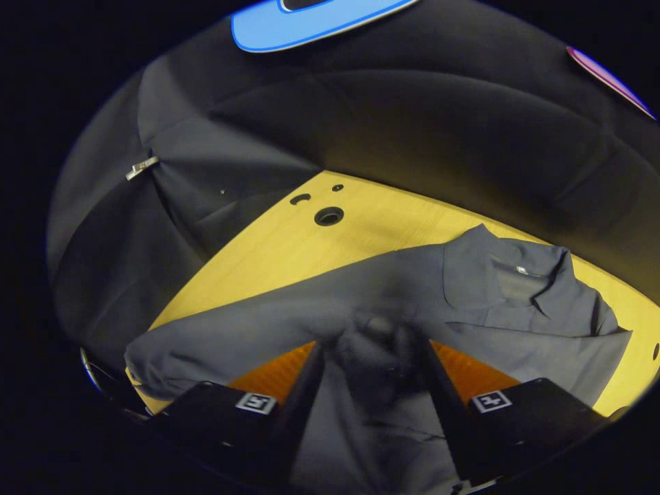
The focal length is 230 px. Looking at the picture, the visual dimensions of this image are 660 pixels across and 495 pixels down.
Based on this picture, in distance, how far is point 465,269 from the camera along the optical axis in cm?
25.7

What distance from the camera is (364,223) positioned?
36.8 centimetres

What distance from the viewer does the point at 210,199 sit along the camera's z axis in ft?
2.134

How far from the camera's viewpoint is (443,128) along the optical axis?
20.3cm

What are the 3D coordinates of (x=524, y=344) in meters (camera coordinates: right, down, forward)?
(0.230, 0.136, 0.164)

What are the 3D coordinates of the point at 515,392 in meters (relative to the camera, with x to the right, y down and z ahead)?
(0.075, 0.073, 0.048)

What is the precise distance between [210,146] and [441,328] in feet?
2.264

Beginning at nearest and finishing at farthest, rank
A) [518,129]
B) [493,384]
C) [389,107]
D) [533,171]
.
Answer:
[493,384], [518,129], [533,171], [389,107]

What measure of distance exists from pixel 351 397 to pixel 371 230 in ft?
0.902

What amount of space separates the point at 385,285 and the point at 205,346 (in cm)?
29.4

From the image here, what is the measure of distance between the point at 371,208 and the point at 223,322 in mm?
332

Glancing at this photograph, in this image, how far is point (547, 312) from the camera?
0.576 feet

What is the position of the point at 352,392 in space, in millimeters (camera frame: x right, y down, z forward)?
(15, 167, 179)

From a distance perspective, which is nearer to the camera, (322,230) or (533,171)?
(533,171)

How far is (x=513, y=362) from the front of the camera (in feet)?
0.512

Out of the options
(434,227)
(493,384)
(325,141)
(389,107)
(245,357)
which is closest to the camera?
(493,384)

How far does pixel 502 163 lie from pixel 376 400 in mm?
335

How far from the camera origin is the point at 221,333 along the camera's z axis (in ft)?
0.922

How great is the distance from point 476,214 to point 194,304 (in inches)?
21.15

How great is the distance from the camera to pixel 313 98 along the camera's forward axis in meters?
0.264

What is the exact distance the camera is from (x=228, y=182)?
1.934ft

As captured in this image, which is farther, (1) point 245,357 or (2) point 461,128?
(1) point 245,357

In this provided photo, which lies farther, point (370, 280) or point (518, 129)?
point (370, 280)
